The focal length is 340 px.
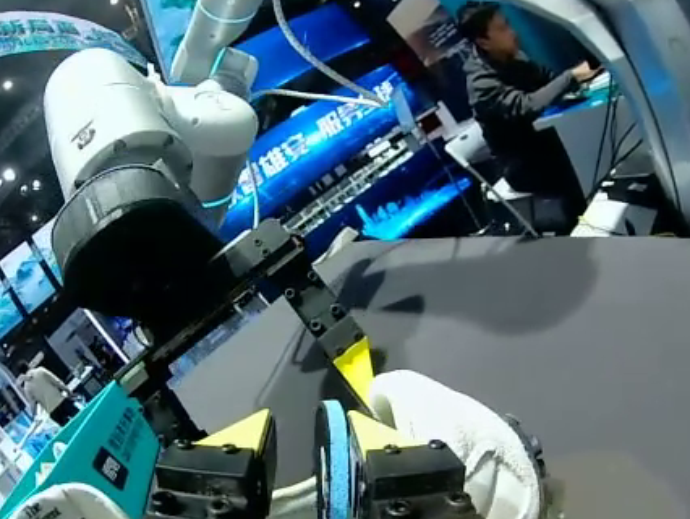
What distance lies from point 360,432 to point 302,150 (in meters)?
2.379

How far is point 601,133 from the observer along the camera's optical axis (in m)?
0.733

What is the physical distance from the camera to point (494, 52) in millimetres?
1111

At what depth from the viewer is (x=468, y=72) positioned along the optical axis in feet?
3.942

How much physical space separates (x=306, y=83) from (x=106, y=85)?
251.5cm

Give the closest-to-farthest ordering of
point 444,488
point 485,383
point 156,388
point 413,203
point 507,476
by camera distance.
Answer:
1. point 444,488
2. point 507,476
3. point 156,388
4. point 485,383
5. point 413,203

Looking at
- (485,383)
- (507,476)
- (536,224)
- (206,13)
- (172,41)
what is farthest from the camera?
(172,41)

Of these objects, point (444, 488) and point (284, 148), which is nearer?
point (444, 488)

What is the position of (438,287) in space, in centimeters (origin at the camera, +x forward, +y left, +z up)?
(41.1, -11.5, -3.3)

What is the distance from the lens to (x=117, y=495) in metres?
0.290

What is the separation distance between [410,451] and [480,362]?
202 millimetres

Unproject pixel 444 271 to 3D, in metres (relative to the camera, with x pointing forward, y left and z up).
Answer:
(0.438, -0.131, -0.014)

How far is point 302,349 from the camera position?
512 millimetres

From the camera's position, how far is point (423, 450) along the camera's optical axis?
0.080 metres

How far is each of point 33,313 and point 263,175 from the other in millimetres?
6012

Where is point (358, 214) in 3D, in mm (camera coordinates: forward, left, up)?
(2399, -97, 313)

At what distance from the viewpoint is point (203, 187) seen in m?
0.307

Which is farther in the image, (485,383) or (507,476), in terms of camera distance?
(485,383)

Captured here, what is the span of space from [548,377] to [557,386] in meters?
0.013

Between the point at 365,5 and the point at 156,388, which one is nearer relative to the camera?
the point at 156,388

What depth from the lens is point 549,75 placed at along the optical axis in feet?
3.725

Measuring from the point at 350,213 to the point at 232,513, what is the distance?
2.362 metres

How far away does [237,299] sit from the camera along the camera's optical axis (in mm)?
172
